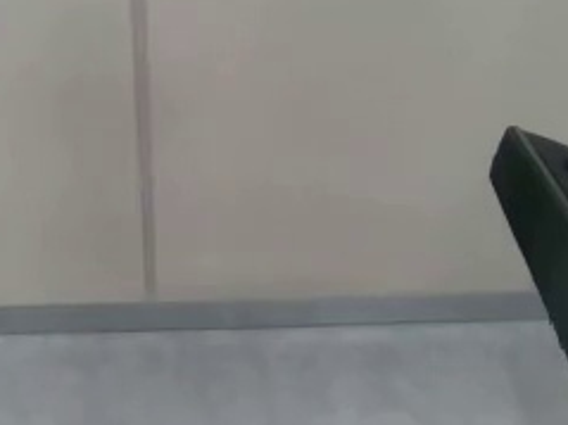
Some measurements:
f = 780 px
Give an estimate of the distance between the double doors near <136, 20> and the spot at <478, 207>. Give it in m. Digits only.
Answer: 0.385
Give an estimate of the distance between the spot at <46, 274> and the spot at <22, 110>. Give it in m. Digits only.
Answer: 0.196
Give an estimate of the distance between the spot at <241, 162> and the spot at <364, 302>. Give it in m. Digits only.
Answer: 0.272
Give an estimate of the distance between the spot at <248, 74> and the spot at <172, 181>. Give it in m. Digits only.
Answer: 0.126
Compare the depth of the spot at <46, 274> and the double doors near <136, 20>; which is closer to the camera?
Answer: double doors near <136, 20>
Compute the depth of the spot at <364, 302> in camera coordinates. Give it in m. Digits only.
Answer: 0.889
